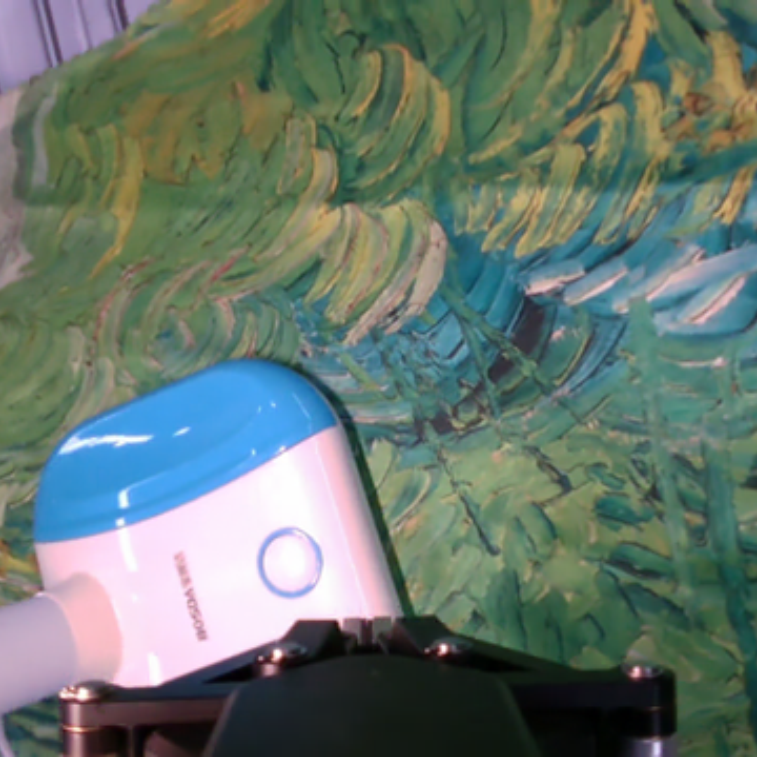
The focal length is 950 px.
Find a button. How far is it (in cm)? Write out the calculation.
Pixel: (289, 562)
Opposite edges: (269, 536), (311, 589)
Size in the image = √((311 - 269)² + (589 - 536)²) = 68 px
Actual size ≈ 2.6 cm
Depth = focal length · actual size / size in the image = 950 · 2.6 / 68 = 36.3 cm
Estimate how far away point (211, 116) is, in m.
0.413
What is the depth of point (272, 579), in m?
0.364
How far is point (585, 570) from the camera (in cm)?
34.6
